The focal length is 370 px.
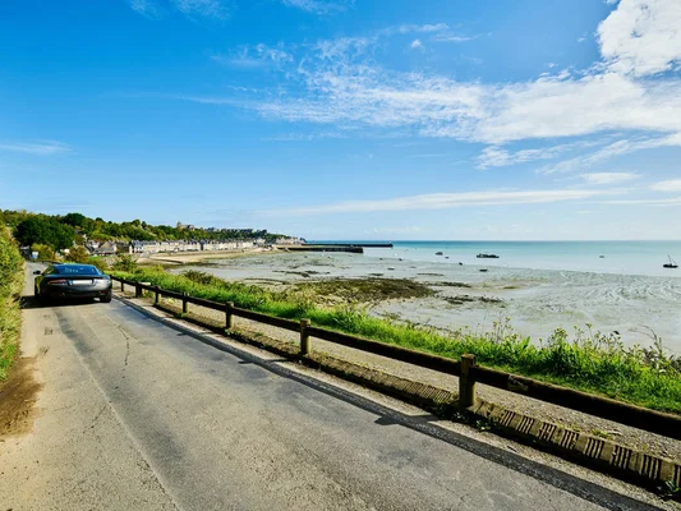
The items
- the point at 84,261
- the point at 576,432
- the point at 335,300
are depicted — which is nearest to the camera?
the point at 576,432

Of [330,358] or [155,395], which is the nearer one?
[155,395]

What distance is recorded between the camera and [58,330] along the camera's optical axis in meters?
10.2

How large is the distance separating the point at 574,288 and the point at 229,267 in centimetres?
5098

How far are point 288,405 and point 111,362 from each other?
427 cm

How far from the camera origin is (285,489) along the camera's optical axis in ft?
11.1

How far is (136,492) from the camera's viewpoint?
336cm

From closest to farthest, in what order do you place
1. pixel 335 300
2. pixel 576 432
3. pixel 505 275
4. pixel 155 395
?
1. pixel 576 432
2. pixel 155 395
3. pixel 335 300
4. pixel 505 275

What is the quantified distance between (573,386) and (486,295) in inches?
952

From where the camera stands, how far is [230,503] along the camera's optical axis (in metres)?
3.20

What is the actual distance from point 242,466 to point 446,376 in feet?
13.6

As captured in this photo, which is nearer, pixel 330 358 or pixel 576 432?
pixel 576 432

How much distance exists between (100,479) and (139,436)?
0.81m

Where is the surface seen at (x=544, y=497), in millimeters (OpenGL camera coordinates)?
(1781, -2113, -3261)

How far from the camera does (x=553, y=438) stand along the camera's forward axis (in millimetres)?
4090

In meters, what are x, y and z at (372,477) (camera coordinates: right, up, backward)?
(0.31, -2.13, -3.57)

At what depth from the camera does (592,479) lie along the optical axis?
138 inches

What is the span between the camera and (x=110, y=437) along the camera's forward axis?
14.2ft

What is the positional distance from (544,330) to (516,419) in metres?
14.5

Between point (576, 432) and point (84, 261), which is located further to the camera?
point (84, 261)

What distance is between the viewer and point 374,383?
19.2 feet

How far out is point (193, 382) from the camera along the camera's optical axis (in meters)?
6.13

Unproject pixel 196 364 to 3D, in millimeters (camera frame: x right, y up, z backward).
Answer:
(-2739, -2085, -7081)
